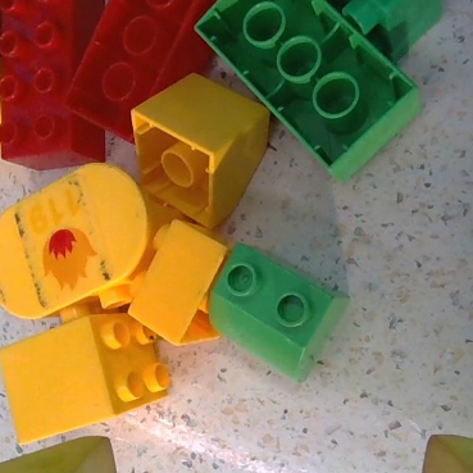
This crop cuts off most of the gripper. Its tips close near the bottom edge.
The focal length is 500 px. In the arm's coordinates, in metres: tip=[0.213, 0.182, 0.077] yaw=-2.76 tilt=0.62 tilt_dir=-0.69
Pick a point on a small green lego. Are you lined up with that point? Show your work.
Small green lego: pixel (278, 313)
Spot straight below the gripper: (336, 400)
Offset right in the image ≈ -0.008 m
Offset up in the image ≈ 0.028 m
Image right, in the arm's axes = (cos(yaw), sin(yaw)) = (cos(-2.76), sin(-2.76)) = (-0.928, -0.372)
Image up, in the arm's axes = (-sin(yaw), cos(yaw)) = (0.372, -0.928)
Move = offset right × image right + offset up × image up = -0.008 × (-0.928, -0.372) + 0.028 × (0.372, -0.928) = (0.018, -0.023) m
Goal = tip + move = (0.213, 0.182) + (0.018, -0.023) = (0.231, 0.159) m
Length of the move = √(0.018² + (-0.023)²) = 0.029 m
Lined up (within 0.02 m)? 0.029 ≥ 0.02, so no
